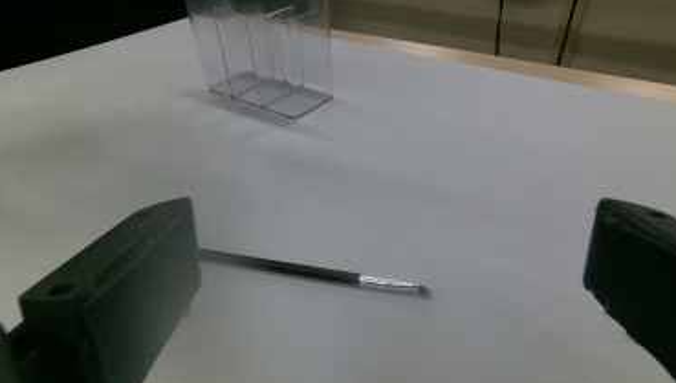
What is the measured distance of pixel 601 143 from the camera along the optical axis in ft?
0.974

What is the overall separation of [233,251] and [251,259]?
0.52 inches

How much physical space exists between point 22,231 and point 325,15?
0.267m

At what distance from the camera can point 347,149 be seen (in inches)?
12.24

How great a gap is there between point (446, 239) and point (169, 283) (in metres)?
0.181

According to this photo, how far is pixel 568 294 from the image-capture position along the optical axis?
7.57 inches

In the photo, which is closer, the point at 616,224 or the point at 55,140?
the point at 616,224

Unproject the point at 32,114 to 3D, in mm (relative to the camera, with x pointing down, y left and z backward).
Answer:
(-74, 295, -393)

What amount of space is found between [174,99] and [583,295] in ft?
1.251

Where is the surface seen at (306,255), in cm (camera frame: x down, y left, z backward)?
(3.6, 1.7, -22.5)

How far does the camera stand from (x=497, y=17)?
137.6 centimetres

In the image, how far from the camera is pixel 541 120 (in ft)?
1.086

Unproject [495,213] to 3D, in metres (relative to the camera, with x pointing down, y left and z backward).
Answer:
(0.014, -0.097, -0.242)

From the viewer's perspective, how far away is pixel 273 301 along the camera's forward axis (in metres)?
0.202

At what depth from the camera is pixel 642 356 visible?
16.5 centimetres

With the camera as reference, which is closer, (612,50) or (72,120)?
(72,120)

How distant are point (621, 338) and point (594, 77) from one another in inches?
14.81

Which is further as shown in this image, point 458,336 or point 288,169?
point 288,169

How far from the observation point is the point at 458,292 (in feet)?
0.651

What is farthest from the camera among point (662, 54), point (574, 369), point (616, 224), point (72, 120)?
point (662, 54)

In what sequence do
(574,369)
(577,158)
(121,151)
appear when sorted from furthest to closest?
(121,151) > (577,158) > (574,369)

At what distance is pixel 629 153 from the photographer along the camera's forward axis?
0.932 ft

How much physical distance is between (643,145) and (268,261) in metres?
0.288
